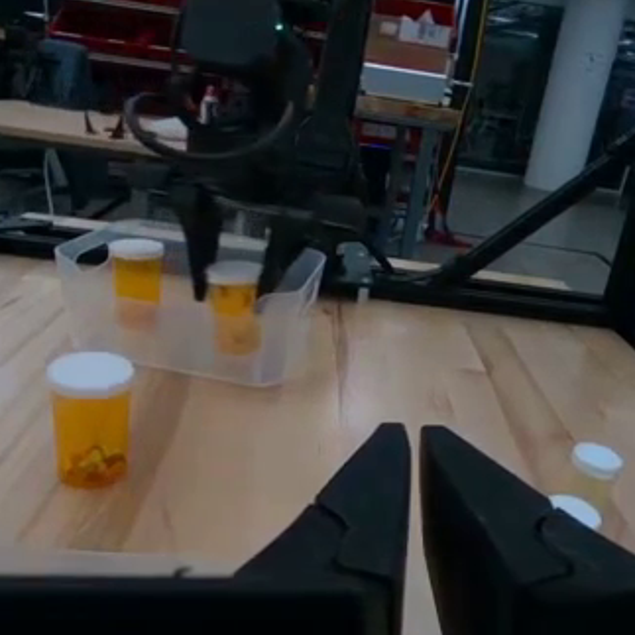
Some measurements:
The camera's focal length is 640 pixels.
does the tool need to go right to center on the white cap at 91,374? no
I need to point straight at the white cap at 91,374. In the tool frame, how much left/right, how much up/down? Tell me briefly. Shift 16.3 cm to the left and 7.7 cm down.
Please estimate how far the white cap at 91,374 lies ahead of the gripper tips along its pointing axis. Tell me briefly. 22.9 cm in the pointing direction.
